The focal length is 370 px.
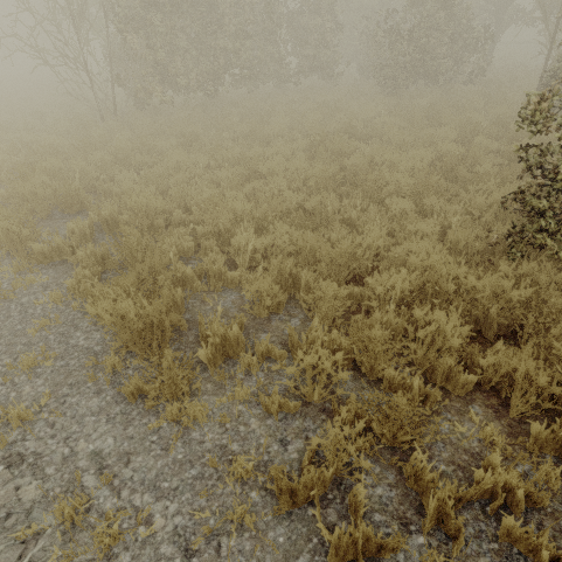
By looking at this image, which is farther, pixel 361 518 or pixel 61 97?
pixel 61 97

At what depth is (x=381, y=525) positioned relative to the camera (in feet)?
7.65

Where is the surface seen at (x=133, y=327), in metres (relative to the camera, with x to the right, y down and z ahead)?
(-1.34, 0.44, 3.36)

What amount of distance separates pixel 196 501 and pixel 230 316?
2.17 meters

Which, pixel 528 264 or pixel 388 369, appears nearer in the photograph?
pixel 388 369

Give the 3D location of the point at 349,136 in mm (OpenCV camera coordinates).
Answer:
(1945, -4034, 11083)

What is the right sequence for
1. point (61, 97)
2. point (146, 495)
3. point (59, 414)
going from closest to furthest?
point (146, 495)
point (59, 414)
point (61, 97)

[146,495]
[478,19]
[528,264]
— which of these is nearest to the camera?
[146,495]

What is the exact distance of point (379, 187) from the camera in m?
7.51

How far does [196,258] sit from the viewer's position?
5555 millimetres

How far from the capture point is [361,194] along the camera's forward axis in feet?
22.5

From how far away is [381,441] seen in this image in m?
2.69

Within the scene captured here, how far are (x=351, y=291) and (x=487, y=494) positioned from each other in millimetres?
2668

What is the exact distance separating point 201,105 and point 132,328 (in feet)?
46.6

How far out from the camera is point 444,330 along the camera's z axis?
3577 millimetres

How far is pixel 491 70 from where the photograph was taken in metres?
21.6

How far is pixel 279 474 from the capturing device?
228cm

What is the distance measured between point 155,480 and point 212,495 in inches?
17.9

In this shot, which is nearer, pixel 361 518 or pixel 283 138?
pixel 361 518

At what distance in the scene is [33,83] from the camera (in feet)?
85.9

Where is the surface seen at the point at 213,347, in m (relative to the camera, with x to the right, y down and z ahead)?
(-0.65, 0.65, 3.52)

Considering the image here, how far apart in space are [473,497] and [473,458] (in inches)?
19.3

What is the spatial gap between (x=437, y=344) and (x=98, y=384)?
3262 mm
